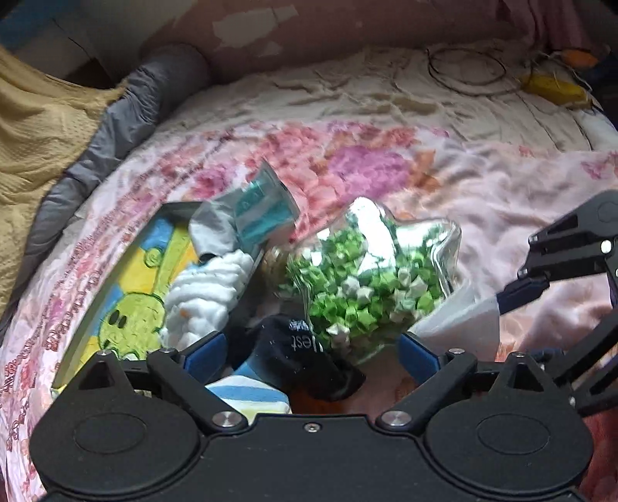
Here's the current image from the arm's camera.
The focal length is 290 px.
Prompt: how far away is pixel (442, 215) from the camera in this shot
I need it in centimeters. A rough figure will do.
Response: 29cm

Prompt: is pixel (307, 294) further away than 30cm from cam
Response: no

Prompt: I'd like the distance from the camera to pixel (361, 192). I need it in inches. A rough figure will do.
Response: 14in

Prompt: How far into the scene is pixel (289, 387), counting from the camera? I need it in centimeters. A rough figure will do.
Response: 19cm

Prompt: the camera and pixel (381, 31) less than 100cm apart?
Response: yes

